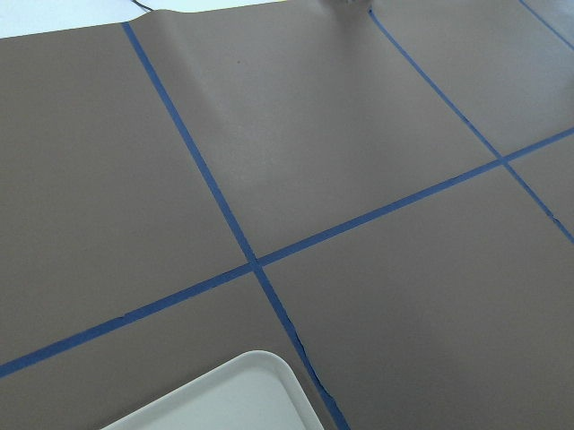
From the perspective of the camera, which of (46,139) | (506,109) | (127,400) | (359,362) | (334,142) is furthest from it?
(506,109)

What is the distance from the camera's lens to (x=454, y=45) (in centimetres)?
72.4

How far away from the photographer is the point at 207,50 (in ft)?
1.892

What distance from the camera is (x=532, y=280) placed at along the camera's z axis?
0.495 m

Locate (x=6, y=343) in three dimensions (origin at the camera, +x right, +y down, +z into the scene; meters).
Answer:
(-0.231, 0.104, 0.341)

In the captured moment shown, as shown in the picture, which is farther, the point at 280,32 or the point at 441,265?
the point at 280,32

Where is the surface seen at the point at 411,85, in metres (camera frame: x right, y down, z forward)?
(0.189, -0.202, 0.637)

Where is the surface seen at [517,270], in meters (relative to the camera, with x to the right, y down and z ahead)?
(0.275, 0.063, 0.498)

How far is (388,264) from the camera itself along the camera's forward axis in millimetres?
462

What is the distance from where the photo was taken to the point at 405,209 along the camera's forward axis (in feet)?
1.669

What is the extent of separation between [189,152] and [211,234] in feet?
0.359

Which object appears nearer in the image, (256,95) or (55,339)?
(55,339)

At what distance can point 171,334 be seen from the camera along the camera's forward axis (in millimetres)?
374

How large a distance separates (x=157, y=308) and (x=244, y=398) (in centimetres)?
11.2

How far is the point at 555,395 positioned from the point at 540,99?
49.1cm

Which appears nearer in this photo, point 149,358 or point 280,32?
point 149,358

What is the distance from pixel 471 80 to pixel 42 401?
2.328 feet

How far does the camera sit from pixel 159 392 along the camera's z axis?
0.347m

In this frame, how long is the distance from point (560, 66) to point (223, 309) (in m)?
0.769

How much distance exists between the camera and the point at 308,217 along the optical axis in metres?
0.471

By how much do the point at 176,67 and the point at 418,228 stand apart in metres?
0.371

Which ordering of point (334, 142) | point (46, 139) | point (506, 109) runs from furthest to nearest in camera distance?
point (506, 109) → point (334, 142) → point (46, 139)

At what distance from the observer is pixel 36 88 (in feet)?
1.575
